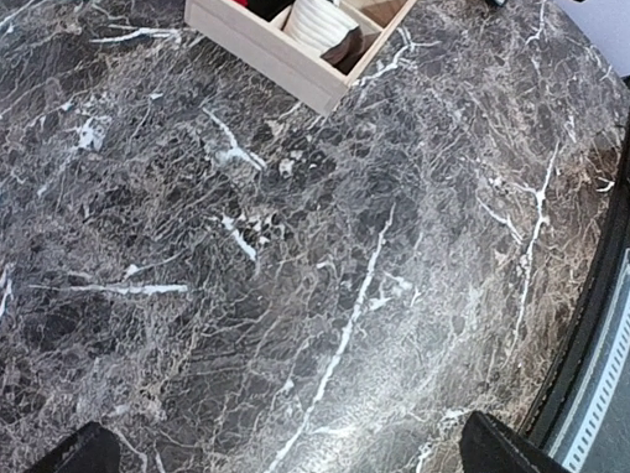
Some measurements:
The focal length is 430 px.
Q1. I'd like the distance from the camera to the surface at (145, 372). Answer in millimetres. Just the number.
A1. 266

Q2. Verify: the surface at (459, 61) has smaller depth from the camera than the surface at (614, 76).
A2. yep

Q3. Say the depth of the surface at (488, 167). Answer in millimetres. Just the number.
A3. 411

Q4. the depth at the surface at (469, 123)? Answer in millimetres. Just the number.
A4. 418

